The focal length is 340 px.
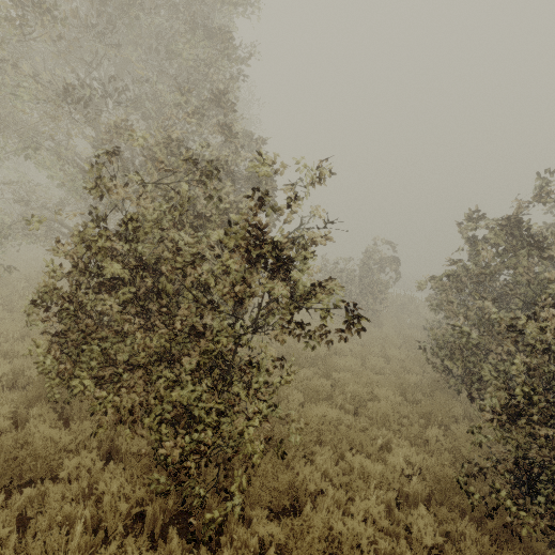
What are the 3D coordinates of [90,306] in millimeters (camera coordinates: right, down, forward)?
(-2352, 356, 4166)

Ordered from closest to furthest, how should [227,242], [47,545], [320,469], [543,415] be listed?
[227,242] < [47,545] < [543,415] < [320,469]

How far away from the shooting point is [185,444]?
3.58 metres

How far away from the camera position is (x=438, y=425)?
7.89 m

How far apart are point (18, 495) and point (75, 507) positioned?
664 millimetres

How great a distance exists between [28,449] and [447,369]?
31.1 ft

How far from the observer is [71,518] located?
3.92 meters

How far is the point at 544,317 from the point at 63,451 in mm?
6579

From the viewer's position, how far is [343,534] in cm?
454

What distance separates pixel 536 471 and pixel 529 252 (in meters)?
3.36

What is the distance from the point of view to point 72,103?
6209mm

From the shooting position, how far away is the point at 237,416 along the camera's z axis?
4.09m

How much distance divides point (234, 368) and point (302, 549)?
2.00m

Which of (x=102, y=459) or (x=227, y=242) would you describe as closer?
(x=227, y=242)

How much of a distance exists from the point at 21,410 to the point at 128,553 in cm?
305

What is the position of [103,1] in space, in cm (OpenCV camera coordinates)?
(-401, -634, 727)

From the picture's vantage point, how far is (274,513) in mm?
4883

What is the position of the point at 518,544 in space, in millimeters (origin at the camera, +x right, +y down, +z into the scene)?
(3076, 3429, 4823)

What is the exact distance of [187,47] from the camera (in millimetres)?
7759

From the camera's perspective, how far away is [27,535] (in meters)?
3.72

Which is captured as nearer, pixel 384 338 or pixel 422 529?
pixel 422 529

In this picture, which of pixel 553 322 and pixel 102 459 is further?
pixel 102 459

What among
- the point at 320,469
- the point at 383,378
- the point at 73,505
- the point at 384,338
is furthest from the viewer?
the point at 384,338
